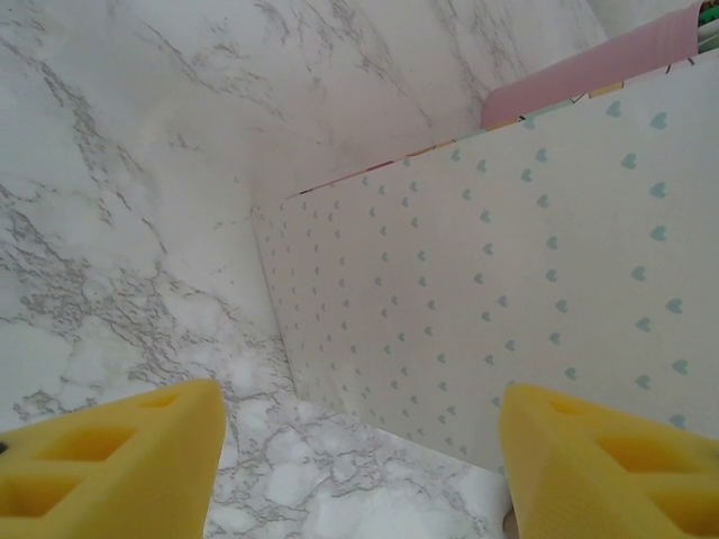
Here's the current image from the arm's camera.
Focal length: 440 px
Query: What's the depth of point (21, 259) in this frame?
Result: 0.178 m.
Query: Is the distance from the camera to point (607, 371) smaller than the distance from the camera to point (329, 181)? (Y/N)
Result: Y.
Query: Please compare point (573, 145) and the bag at (506, 281) and say which is nearer to the camera.
Result: Point (573, 145).
Query: In this picture, how far from the camera is point (569, 386)?
Result: 0.121 m.
Query: I want to know how far point (628, 253) is from the camera.
Result: 0.102 m.
